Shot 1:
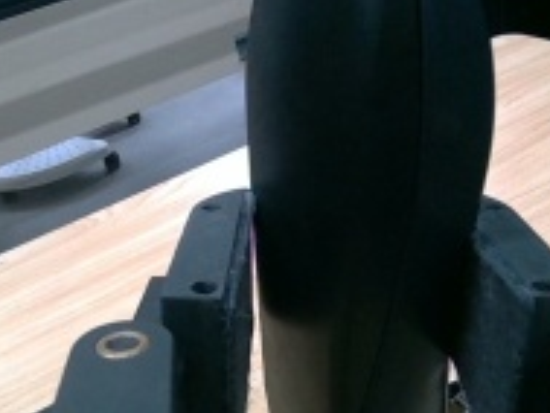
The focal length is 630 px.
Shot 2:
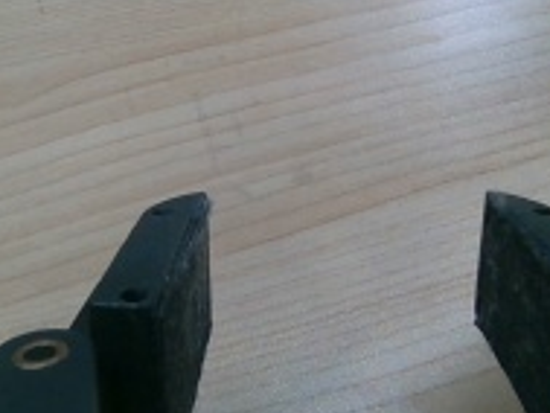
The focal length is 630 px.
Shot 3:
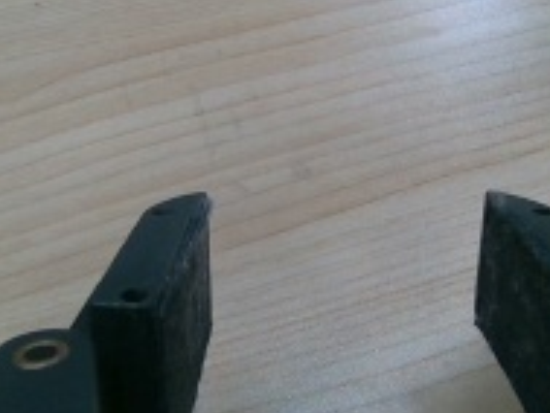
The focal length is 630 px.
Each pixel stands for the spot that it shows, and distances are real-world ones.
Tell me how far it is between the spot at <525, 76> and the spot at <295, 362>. Roughly 0.11 m.
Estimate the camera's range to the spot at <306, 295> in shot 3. Roughly 0.14 m.
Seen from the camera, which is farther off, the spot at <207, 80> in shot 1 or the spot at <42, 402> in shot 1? The spot at <207, 80> in shot 1.
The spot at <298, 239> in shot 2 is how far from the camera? Roughly 0.16 m.
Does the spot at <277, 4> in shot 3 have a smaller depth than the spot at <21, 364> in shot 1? Yes.
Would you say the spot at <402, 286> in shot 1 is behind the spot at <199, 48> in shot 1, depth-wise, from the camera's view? No.
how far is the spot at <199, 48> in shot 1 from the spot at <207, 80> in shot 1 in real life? Roughly 0.09 m.
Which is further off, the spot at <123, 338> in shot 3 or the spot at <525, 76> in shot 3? The spot at <525, 76> in shot 3.
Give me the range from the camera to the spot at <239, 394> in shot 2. Roughly 0.13 m.
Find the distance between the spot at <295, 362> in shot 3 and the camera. Roughly 0.13 m.
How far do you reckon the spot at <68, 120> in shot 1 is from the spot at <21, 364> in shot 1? Roughly 1.19 m.
